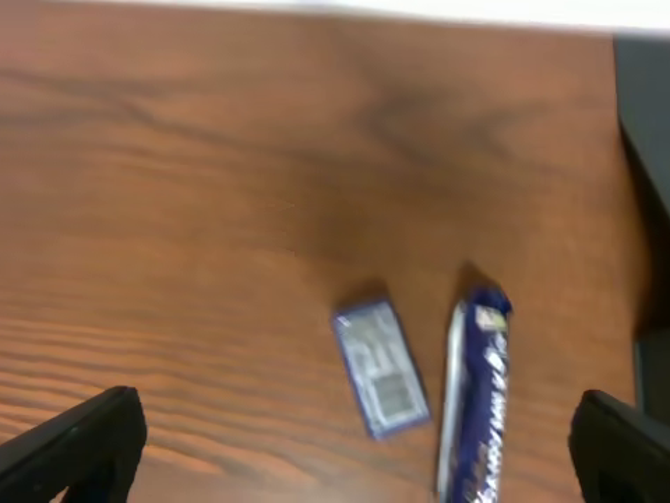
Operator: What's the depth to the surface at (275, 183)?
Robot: 33.2 cm
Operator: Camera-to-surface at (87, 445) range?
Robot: 7.9 cm
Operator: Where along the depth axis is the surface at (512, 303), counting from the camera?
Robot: 29.8 cm
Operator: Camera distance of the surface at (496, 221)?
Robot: 31.4 cm
